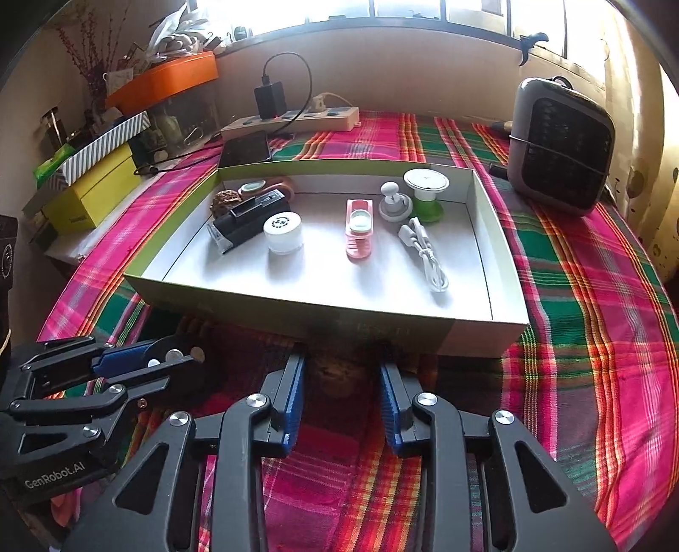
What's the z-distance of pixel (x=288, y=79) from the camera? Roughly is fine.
17 inches
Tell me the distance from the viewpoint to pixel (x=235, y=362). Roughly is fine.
5 inches
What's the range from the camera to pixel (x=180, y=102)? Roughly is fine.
15 inches
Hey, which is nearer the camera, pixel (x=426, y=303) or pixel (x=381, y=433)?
pixel (x=381, y=433)
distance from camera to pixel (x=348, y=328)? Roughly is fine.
5 inches
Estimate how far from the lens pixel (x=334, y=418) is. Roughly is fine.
4 inches
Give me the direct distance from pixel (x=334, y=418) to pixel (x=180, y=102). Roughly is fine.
25 inches
